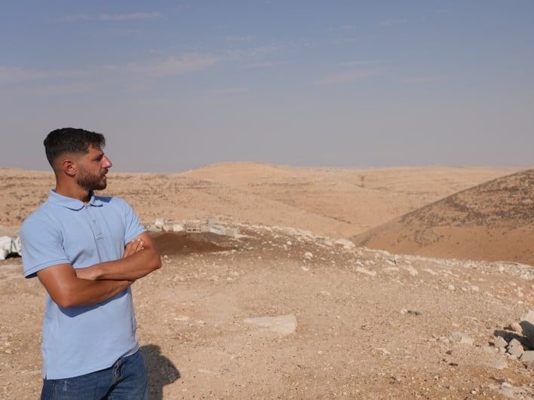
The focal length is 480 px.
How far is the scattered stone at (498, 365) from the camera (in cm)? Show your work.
Edge pixels: (487, 365), (507, 365)
Actual span ≈ 22.8 cm
Span in pixels = 507 - 487 = 20 px
Distance = focal length · actual span / span in pixels = 480 · 22.8 / 20 = 547.2 cm
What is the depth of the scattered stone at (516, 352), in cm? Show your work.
Edge pixels: (507, 350), (523, 353)
Actual span ≈ 20.0 cm
Span in pixels = √((523 - 507)² + (353 - 350)²) = 16 px
Distance = focal length · actual span / span in pixels = 480 · 20.0 / 16 = 600.0 cm
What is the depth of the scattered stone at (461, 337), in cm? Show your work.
Edge pixels: (449, 335), (474, 341)
Actual span ≈ 34.4 cm
Span in pixels = √((474 - 449)² + (341 - 335)²) = 26 px
Distance = focal length · actual span / span in pixels = 480 · 34.4 / 26 = 635.1 cm
